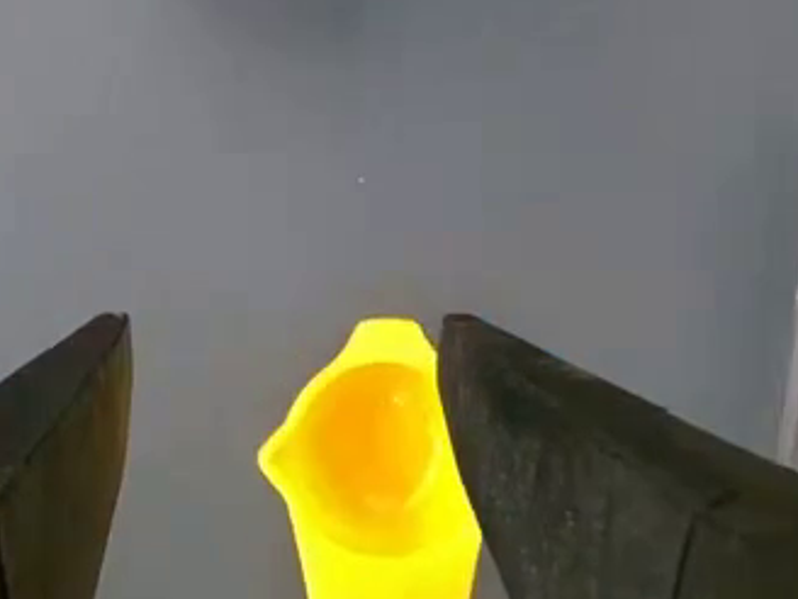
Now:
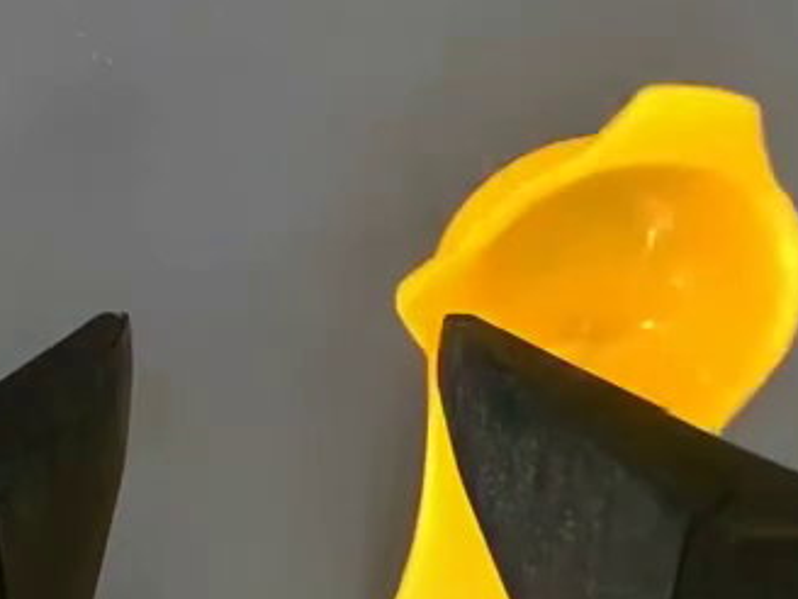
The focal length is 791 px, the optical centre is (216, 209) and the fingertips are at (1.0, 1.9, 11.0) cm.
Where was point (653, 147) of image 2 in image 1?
[374, 352]
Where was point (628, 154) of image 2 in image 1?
[364, 357]
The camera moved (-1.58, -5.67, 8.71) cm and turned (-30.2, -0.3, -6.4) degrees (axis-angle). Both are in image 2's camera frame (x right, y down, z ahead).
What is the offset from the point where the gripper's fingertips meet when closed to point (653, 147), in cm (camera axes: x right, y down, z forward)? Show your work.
Same point in image 1: (374, 352)
Lens distortion: small
With the camera's turn undone = (374, 352) rotated by (30.2, 0.3, 6.4) degrees = (392, -59)
Parallax in x = 392 - 653 = -261 px
Pixels from centre = 392 - 216 = 176 px
Depth = (focal length × move right - pixels from centre × move ahead) / parallax = (791 × (-1.58) - 176 × 8.71) / (-261) = (-1249.78 - 1532.96) / (-261) = -2782.74 / (-261) = 10.7 cm
Right of the camera = (x - centre x) × depth / focal length = (653 - 216) × 10.7 / 791 = 5.9 cm
Down from the camera = (y - centre y) × depth / focal length = (147 - 209) × 10.7 / 791 = -0.8 cm
From the fingertips = (right, down, depth) - fingertips = (5.9, -0.8, 10.7) - (1.0, 1.9, 11.0) = (4.9, -2.7, -0.3) cm
Would closing now pinch that exact spot? no
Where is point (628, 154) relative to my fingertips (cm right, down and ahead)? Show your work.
Same point in image 1: (364, 357)
Lens distortion: small
With the camera's turn undone = (364, 357) rotated by (30.2, 0.3, 6.4) degrees = (380, -55)
Parallax in x = 380 - 628 = -248 px
Pixels from centre = 380 - 216 = 164 px
Depth = (focal length × move right - pixels from centre × move ahead) / parallax = (791 × (-1.58) - 164 × 8.71) / (-248) = (-1249.78 - 1428.44) / (-248) = -2678.22 / (-248) = 10.8 cm
Right of the camera = (x - centre x) × depth / focal length = (628 - 216) × 10.8 / 791 = 5.6 cm
Down from the camera = (y - centre y) × depth / focal length = (154 - 209) × 10.8 / 791 = -0.8 cm
From the fingertips = (right, down, depth) - fingertips = (5.6, -0.8, 10.8) - (1.0, 1.9, 11.0) = (4.6, -2.7, -0.2) cm
Would closing now pinch that exact spot? no
